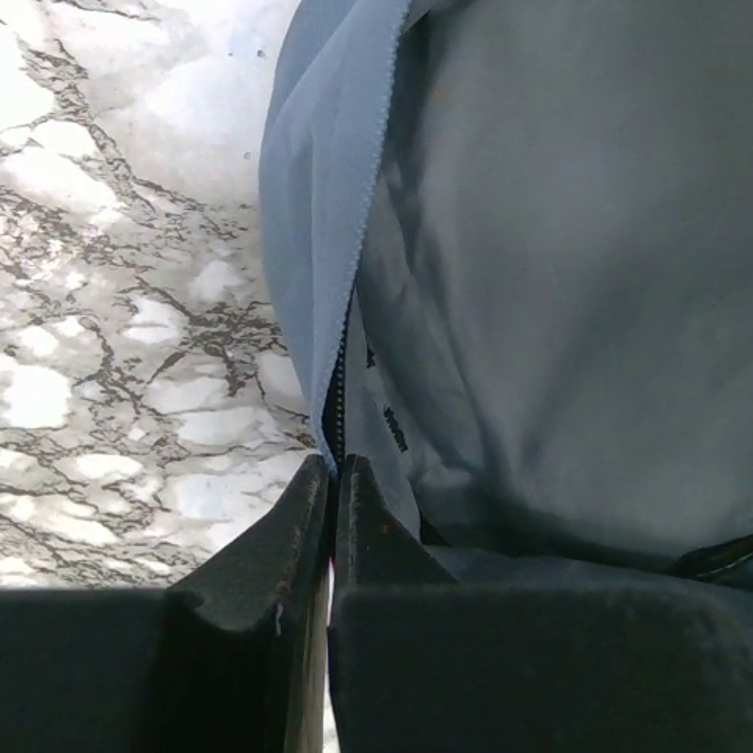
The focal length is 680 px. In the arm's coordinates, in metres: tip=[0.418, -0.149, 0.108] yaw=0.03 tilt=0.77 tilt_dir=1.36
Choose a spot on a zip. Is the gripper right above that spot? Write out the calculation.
Zip: at (336, 377)
Spot straight below the gripper: (289, 406)
Offset right in the picture ≈ -0.002 m
Offset up in the picture ≈ 0.021 m
Picture right, in the arm's axes = (cos(yaw), sin(yaw)) = (cos(0.03), sin(0.03)) = (1.000, 0.030)
Picture up, in the arm's axes = (-sin(yaw), cos(yaw)) = (-0.030, 1.000)
Move = offset right × picture right + offset up × picture up = -0.002 × (1.000, 0.030) + 0.021 × (-0.030, 1.000) = (-0.003, 0.021) m
Target = tip + move = (0.418, -0.149) + (-0.003, 0.021) = (0.415, -0.128) m
Distance to move = √((-0.003)² + 0.021²) = 0.021 m
Lined up (within 0.02 m)? 0.021 ≥ 0.02, so no
